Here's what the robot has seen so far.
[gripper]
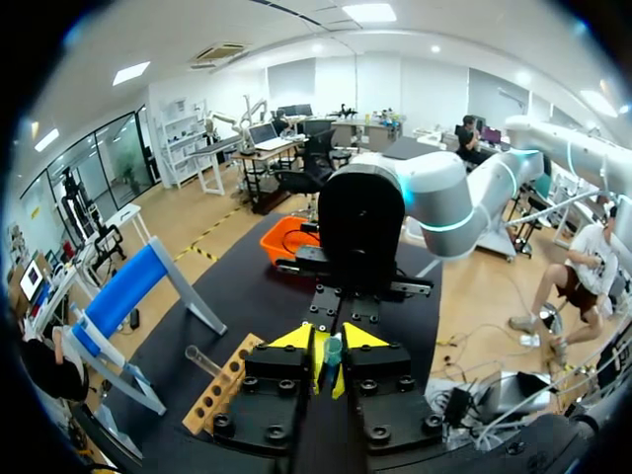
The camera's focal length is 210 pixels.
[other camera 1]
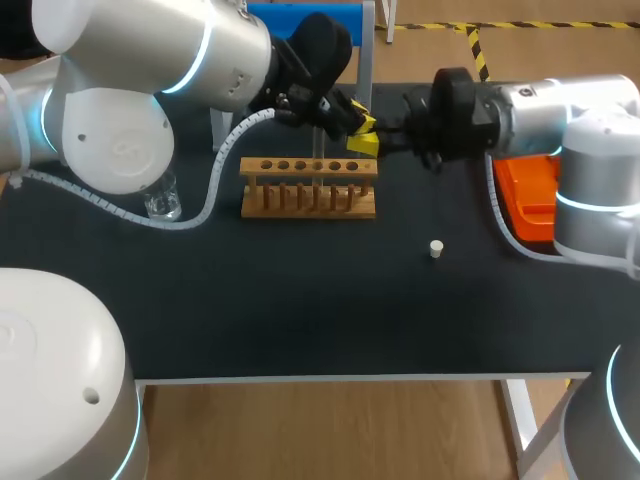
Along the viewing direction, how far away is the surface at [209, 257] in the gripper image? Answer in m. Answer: Depth: 1.8 metres.
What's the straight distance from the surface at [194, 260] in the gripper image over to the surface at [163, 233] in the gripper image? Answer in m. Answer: Straight line: 1.0 metres.
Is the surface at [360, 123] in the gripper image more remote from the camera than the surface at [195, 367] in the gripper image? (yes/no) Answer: yes
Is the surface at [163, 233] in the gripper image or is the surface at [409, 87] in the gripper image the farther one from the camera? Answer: The surface at [409, 87] in the gripper image is the farther one.
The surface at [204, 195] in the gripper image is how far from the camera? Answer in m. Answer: That's 3.0 metres.
